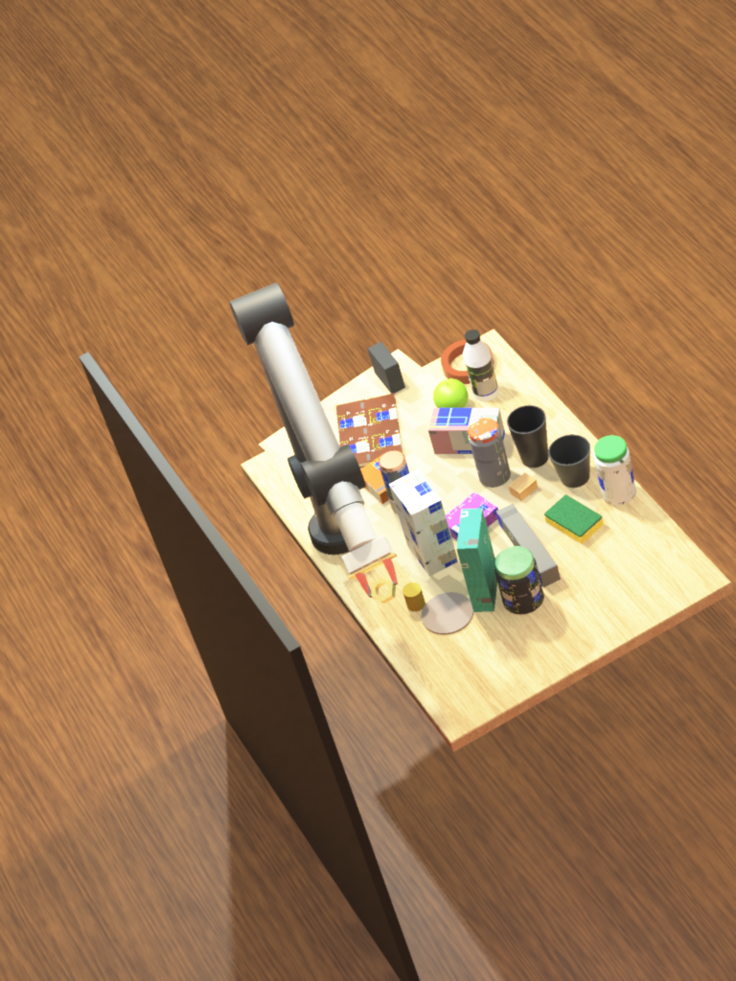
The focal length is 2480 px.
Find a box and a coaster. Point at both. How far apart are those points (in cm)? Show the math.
Box: pixel (424, 522), depth: about 457.5 cm
Coaster: pixel (447, 613), depth: about 459.7 cm
Difference across the image: about 17.5 cm
Depth difference = 459.7 - 457.5 = 2.2 cm
Total distance = sqrt(difference across the image^2 + depth difference^2) = sqrt(17.5^2 + 2.2^2) = 17.6 cm
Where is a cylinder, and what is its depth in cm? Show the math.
Pixel: (413, 597)
Edges: (409, 582), (417, 610)
Size in pixels = sqrt((417 - 409)^2 + (610 - 582)^2) = 29 px
Physical size: about 5.4 cm
Distance = focal length * physical size / size in pixels = 2480 * 5.4 / 29 = 461.8 cm
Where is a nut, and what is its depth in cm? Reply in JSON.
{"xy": [388, 596], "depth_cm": 436.7}
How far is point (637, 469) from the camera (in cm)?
567.8
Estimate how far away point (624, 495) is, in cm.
467.3
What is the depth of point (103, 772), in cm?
539.9
